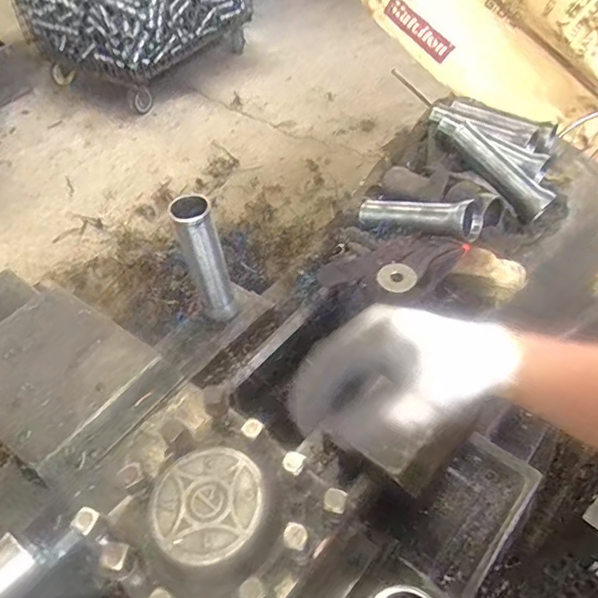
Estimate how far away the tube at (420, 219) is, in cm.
80.0
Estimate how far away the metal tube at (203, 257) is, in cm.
70.9
